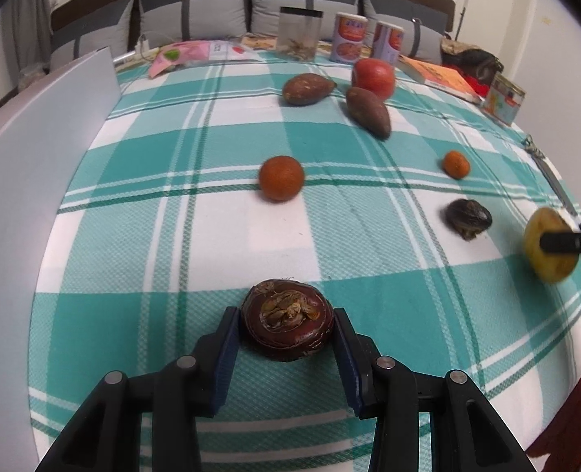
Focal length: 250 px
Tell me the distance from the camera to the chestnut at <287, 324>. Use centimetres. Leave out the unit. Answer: 10
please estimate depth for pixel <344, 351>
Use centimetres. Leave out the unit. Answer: 9
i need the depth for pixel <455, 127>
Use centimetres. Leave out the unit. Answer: 31
